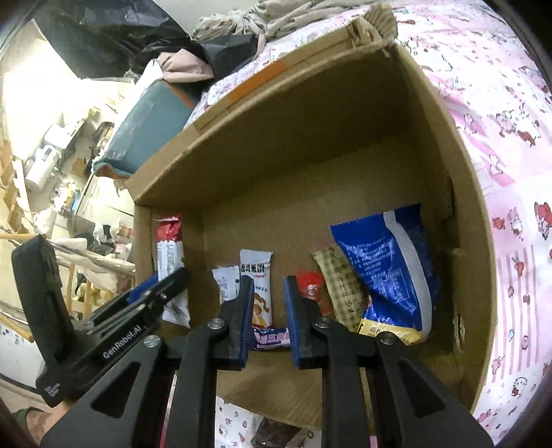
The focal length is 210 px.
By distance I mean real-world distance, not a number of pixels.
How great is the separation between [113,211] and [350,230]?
268.3 cm

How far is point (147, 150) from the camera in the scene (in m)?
0.510

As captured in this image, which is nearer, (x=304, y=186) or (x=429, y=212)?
(x=429, y=212)

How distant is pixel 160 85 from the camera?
0.588m

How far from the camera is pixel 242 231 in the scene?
243 millimetres

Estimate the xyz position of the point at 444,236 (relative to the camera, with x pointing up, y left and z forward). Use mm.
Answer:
(-5, -120, 107)

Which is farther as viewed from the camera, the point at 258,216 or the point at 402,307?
the point at 258,216

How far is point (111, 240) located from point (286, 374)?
8.075 ft

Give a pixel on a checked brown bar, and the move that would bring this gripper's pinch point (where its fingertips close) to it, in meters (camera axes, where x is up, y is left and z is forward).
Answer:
(340, 283), offset (-0.006, -0.057, 0.030)

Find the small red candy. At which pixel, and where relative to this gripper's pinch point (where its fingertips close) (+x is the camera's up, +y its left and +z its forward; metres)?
(311, 286), offset (-0.013, -0.037, 0.049)

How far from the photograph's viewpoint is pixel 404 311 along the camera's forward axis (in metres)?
0.102

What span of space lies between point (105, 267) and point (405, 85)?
169.6 centimetres

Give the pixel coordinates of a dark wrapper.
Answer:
(273,434)

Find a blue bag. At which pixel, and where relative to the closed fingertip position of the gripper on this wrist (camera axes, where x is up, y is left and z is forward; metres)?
[390,272], offset (0.010, -0.075, -0.015)

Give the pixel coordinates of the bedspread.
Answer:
(511, 172)

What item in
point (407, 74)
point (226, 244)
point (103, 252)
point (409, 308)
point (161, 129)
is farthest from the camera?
point (103, 252)

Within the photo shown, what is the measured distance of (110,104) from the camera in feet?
6.458

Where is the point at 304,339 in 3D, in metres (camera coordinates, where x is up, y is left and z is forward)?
(-0.041, -0.013, 0.070)

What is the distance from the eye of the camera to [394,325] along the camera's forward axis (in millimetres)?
108

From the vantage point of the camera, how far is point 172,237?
0.596 ft

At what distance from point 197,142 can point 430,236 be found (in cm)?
18.3

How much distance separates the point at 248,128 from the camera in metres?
0.127
